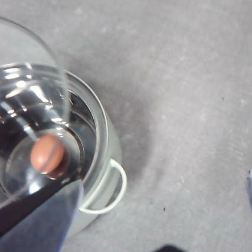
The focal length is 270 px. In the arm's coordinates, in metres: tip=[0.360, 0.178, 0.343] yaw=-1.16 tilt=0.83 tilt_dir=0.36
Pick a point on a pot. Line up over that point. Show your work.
Pot: at (110, 157)
Going straight down, the gripper lands at: (151, 233)
Offset right in the picture ≈ -0.057 m
Offset up in the picture ≈ 0.079 m
Picture right, in the arm's axes = (cos(yaw), sin(yaw)) = (cos(-1.16), sin(-1.16)) = (0.399, -0.917)
Picture up, in the arm's axes = (-sin(yaw), cos(yaw)) = (0.917, 0.399)
Move = offset right × picture right + offset up × picture up = -0.057 × (0.399, -0.917) + 0.079 × (0.917, 0.399) = (0.050, 0.084) m
Goal = tip + move = (0.360, 0.178) + (0.050, 0.084) = (0.410, 0.262) m
Length of the move = √(0.050² + 0.084²) = 0.098 m
Already lined up (within 0.02 m)? 0.098 ≥ 0.02, so no
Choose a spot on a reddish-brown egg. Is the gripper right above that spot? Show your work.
Reddish-brown egg: at (49, 154)
Going straight down, the gripper lands at: (151, 233)
Offset right in the picture ≈ -0.151 m
Offset up in the picture ≈ 0.096 m
Picture right, in the arm's axes = (cos(yaw), sin(yaw)) = (cos(-1.16), sin(-1.16)) = (0.399, -0.917)
Picture up, in the arm's axes = (-sin(yaw), cos(yaw)) = (0.917, 0.399)
Move = offset right × picture right + offset up × picture up = -0.151 × (0.399, -0.917) + 0.096 × (0.917, 0.399) = (0.028, 0.177) m
Goal = tip + move = (0.360, 0.178) + (0.028, 0.177) = (0.388, 0.355) m
Length of the move = √(0.028² + 0.177²) = 0.179 m
Lined up (within 0.02 m)? 0.179 ≥ 0.02, so no
